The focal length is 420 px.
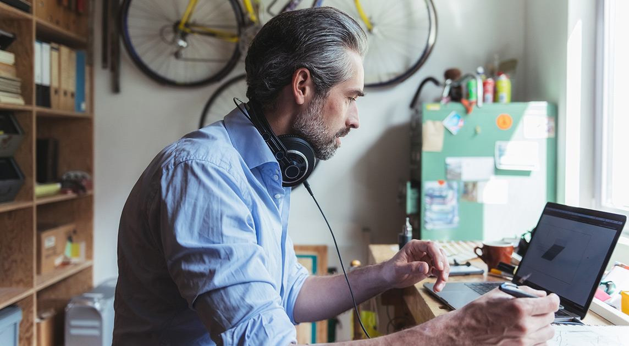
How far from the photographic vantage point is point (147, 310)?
850 mm

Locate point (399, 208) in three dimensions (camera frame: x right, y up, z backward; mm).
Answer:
(505, -211, -2510)

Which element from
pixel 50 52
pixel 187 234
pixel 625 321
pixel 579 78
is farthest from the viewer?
pixel 50 52

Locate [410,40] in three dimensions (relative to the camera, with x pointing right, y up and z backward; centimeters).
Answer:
(56, 77, -246)

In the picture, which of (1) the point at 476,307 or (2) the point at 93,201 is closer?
(1) the point at 476,307

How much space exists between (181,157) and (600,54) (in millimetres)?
1769

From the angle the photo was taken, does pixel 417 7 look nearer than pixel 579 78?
No

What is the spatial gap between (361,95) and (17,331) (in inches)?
78.6

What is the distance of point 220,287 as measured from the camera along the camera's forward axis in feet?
2.20

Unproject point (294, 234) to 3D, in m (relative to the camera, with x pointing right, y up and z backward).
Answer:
(-0.12, -0.37, -2.54)

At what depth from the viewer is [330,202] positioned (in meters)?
2.52

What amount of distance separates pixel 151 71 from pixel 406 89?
1521 mm

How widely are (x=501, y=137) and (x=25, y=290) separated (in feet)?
7.91

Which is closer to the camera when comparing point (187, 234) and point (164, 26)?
point (187, 234)

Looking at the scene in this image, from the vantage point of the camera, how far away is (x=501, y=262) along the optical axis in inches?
53.4

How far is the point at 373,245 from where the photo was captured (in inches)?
74.0

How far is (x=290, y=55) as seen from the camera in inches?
40.1

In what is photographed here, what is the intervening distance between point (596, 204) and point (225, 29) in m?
2.11

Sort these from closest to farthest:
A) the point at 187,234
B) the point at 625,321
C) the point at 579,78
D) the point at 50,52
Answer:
the point at 187,234, the point at 625,321, the point at 579,78, the point at 50,52

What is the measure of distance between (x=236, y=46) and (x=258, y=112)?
163 cm

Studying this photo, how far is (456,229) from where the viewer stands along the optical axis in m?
2.06

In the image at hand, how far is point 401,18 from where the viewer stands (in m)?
2.45

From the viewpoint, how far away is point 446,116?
201 centimetres
